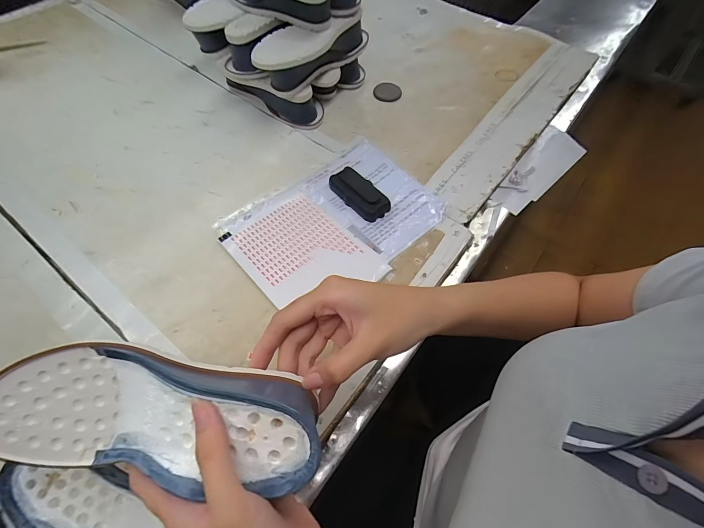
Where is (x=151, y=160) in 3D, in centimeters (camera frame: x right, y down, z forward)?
(-35.1, -18.2, 58.4)

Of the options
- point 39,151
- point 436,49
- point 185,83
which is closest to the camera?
point 39,151

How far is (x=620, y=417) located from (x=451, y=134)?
548 mm

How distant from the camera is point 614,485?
162 millimetres

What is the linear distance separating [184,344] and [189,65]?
636 mm

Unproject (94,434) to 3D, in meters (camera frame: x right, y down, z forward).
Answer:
(-0.188, 0.124, 0.243)

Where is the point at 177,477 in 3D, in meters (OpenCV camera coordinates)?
(-0.107, 0.131, 0.205)

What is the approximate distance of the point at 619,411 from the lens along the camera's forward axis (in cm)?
18.2

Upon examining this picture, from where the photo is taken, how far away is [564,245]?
1461 mm

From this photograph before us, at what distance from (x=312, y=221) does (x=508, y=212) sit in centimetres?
32.9

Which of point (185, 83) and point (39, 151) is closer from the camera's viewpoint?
point (39, 151)

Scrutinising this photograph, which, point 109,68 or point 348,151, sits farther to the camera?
point 109,68

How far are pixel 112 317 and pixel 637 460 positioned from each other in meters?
0.527

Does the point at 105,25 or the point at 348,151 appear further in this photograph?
the point at 105,25

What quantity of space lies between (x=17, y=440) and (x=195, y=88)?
0.675m

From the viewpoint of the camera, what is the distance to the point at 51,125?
62.1cm

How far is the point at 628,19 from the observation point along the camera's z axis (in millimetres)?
922

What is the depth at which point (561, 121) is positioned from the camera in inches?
30.65

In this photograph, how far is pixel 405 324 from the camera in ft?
0.807

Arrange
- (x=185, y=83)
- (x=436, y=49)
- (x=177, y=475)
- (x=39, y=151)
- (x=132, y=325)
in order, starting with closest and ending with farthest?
(x=177, y=475) → (x=132, y=325) → (x=39, y=151) → (x=185, y=83) → (x=436, y=49)

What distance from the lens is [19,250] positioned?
48.1 cm

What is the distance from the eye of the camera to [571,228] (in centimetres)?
146.7

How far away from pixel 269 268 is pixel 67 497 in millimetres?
302
